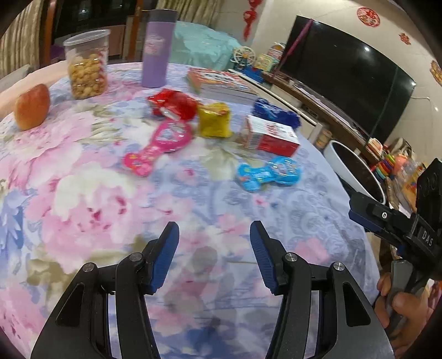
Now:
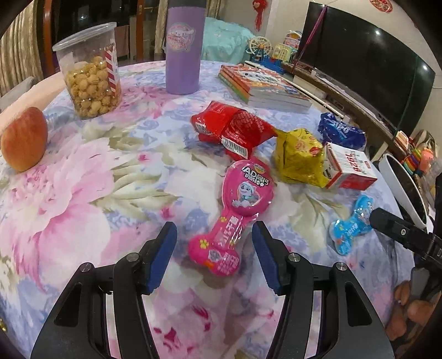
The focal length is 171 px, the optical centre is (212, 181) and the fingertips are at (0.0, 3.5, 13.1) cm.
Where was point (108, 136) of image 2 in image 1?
[93, 109]
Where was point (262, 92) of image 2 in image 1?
[210, 86]
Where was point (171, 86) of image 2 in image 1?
[144, 81]
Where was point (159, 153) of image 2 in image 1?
[123, 118]
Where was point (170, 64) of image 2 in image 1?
[145, 64]
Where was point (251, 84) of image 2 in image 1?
[205, 81]
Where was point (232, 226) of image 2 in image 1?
[152, 150]
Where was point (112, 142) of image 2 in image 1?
[94, 113]
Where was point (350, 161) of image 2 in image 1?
[270, 129]
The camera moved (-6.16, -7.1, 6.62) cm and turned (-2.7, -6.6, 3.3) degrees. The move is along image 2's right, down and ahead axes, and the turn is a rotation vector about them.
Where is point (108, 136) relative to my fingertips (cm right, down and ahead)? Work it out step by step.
Match in image 1: (93, 109)
Lens distortion: too large to triangulate
Depth ≈ 18.4 cm
Right of the camera ≈ -13.2 cm
Down from the camera ≈ -5.9 cm
From the fingertips = (right, down, depth) - fingertips = (-13.2, -5.9, 18.4) - (0.0, 3.5, 13.1) = (-13.2, -9.4, 5.3) cm
If I closed now, would that point be between the fingertips? no
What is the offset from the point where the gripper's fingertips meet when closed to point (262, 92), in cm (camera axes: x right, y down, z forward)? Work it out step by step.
Match in image 1: (210, 86)
Lens distortion: too large to triangulate
Depth ≈ 25.8 cm
Right of the camera ≈ 8.7 cm
Down from the camera ≈ -15.4 cm
From the fingertips = (right, down, depth) - fingertips = (8.7, -15.4, 25.8) - (0.0, 3.5, 13.1) = (8.7, -18.9, 12.7) cm
If I closed now, would that point be between the fingertips? no
